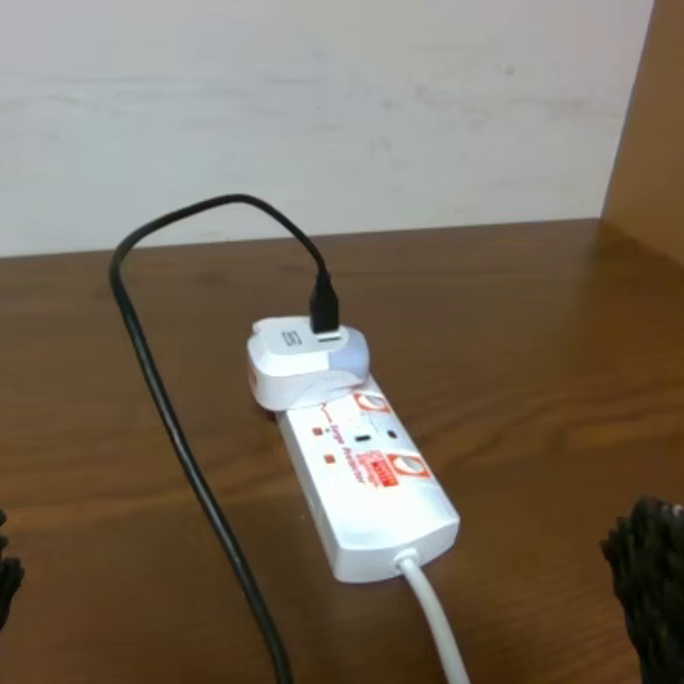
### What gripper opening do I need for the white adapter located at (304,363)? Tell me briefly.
68 millimetres wide.

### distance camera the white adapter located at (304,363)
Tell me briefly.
The depth is 349 millimetres.

